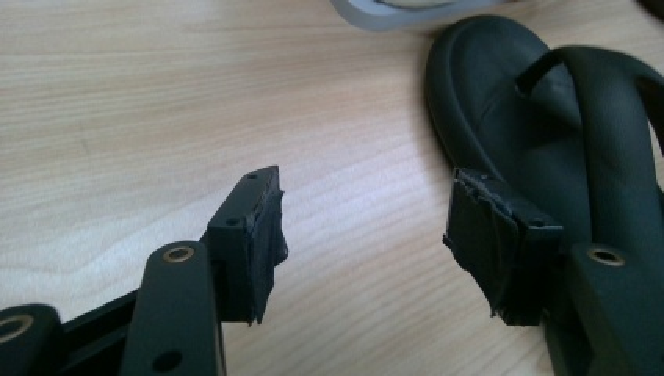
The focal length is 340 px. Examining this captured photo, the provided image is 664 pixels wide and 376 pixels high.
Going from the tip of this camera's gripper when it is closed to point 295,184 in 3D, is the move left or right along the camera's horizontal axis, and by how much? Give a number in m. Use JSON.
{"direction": "left", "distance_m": 0.027}

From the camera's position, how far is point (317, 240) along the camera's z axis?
154 mm

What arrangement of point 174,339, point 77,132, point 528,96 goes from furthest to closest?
point 528,96
point 77,132
point 174,339

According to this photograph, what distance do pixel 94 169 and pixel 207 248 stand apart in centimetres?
10.1

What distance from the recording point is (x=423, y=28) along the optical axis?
22.8 cm

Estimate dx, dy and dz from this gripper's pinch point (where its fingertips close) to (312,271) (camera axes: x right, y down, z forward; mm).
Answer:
(-18, 35, 37)

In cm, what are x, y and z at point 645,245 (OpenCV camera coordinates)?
(12.9, 2.3, 13.9)

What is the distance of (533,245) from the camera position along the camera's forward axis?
71 mm

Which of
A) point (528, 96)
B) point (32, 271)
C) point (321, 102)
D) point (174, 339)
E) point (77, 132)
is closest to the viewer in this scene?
point (174, 339)

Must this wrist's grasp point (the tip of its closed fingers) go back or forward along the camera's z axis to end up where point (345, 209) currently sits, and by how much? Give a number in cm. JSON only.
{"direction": "forward", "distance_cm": 5.2}

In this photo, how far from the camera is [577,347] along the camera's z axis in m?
0.064

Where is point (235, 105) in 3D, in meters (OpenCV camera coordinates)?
(-0.048, -0.041, 0.169)

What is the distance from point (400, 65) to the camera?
209mm

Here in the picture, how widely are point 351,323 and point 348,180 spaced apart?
6.6 cm

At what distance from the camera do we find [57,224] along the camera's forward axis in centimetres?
12.9

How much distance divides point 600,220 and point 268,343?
150 mm

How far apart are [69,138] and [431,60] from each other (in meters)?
0.185

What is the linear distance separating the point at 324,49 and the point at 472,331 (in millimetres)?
168

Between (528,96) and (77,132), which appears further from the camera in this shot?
(528,96)

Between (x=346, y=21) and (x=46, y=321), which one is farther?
(x=346, y=21)

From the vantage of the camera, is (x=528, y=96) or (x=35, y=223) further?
(x=528, y=96)

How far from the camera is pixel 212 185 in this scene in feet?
0.495

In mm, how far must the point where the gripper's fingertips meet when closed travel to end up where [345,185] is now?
57

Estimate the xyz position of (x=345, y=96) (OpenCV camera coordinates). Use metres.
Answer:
(0.007, -0.051, 0.189)

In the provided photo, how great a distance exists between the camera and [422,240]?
16.8 cm

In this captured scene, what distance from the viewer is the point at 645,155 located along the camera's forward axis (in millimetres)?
146

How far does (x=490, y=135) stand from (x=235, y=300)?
0.539 ft
